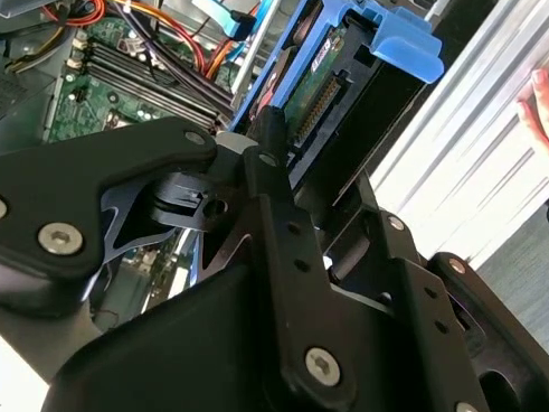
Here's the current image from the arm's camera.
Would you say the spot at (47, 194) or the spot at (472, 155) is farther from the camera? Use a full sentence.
Of the spot at (47, 194) and the spot at (472, 155), the more distant from the viewpoint is the spot at (472, 155).

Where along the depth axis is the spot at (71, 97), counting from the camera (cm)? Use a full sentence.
The distance between the camera and the spot at (71, 97) comes out to 41.8 centimetres.

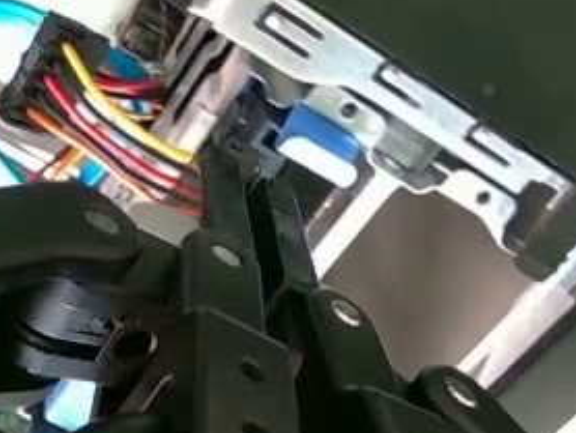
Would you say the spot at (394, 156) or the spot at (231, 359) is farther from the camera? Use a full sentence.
Of the spot at (394, 156) and the spot at (231, 359), the more distant from the viewpoint is the spot at (394, 156).

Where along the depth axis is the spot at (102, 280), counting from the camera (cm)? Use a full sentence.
The distance between the camera and the spot at (102, 280) comes out to 10.8 centimetres.

